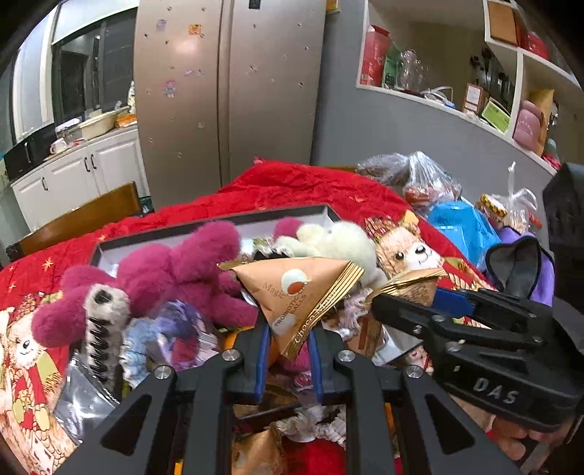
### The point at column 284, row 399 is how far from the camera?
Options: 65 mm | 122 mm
122 mm

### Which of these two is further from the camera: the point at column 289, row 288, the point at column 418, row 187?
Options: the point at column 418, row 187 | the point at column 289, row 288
the point at column 418, row 187

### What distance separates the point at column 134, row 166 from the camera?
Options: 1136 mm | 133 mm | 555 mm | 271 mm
1136 mm

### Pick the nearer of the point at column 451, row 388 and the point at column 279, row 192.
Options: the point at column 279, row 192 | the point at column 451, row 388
the point at column 451, row 388

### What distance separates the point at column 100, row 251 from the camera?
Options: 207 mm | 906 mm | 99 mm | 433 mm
207 mm

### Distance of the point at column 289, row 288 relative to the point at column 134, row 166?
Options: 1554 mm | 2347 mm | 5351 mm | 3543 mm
1554 mm

